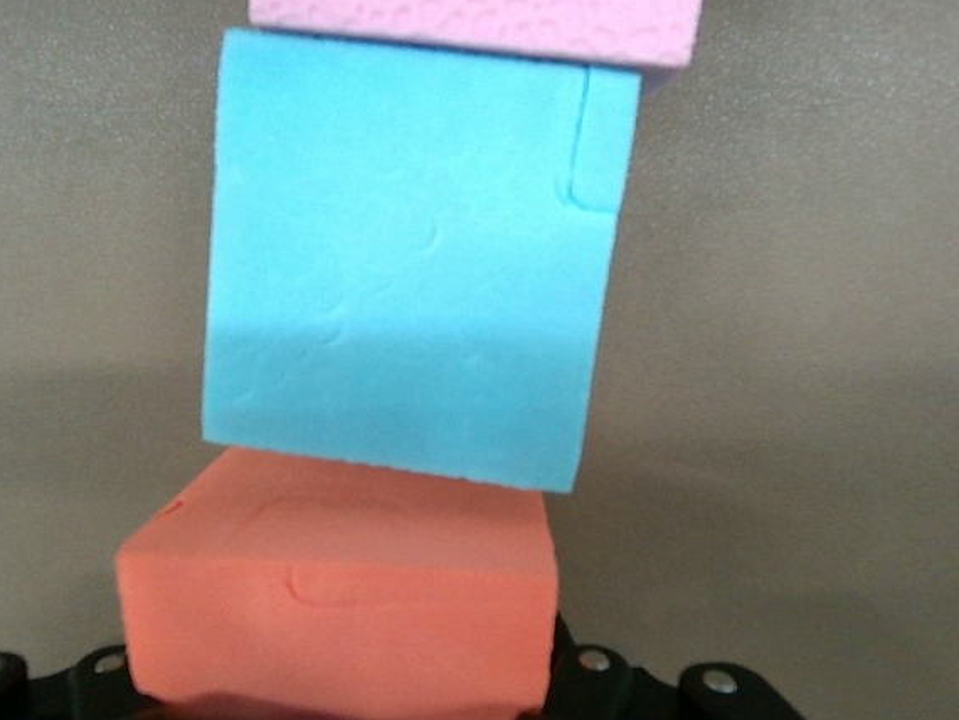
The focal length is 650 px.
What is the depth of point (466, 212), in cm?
9.2
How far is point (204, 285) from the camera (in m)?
0.155
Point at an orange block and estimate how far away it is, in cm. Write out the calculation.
Pixel: (340, 601)
Edges: (121, 605), (556, 605)
Span in pixels = 556 - 121 = 435 px
Real span ≈ 6.1 cm
Distance from the camera = focal length × real span / span in pixels = 650 × 6.1 / 435 = 9.1 cm
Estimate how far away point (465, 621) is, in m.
0.090
